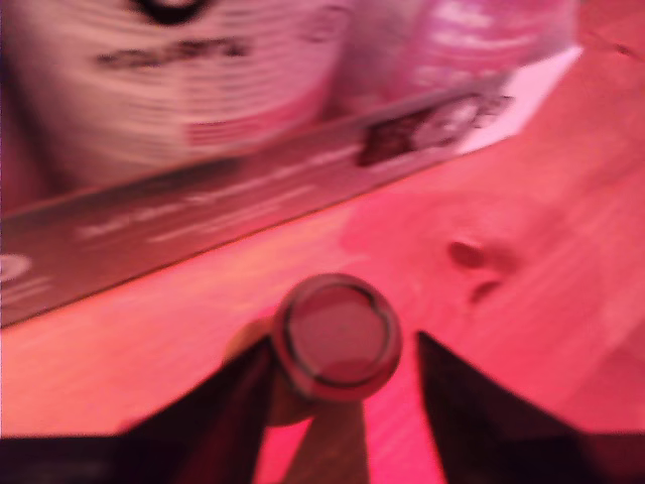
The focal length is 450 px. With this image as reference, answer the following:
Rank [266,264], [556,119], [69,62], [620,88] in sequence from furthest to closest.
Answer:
1. [620,88]
2. [556,119]
3. [266,264]
4. [69,62]

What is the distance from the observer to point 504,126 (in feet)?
0.700

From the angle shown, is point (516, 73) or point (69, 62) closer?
point (69, 62)

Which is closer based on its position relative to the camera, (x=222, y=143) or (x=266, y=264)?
(x=222, y=143)

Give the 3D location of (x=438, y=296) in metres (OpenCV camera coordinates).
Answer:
(0.045, 0.020, 0.180)

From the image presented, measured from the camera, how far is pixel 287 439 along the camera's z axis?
14.3 cm

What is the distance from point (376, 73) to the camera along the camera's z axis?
0.524 feet

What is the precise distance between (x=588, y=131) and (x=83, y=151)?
0.247 m

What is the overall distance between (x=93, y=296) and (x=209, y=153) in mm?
68

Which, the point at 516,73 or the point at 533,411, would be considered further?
the point at 516,73

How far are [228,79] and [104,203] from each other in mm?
45

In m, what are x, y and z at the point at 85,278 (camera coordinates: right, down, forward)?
(-0.073, 0.010, 0.140)

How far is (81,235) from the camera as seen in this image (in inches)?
4.77

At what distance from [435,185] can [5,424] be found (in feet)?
0.592

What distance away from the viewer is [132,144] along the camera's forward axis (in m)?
0.116

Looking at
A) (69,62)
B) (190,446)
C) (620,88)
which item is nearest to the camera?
(190,446)

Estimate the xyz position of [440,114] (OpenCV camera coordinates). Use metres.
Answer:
(0.043, -0.049, 0.169)

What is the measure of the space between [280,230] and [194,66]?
0.088 meters

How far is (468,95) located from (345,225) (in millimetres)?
67

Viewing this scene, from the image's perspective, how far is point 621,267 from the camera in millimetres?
207

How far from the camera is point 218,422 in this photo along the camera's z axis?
0.271 ft

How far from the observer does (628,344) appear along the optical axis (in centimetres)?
18.7

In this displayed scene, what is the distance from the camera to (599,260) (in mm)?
206
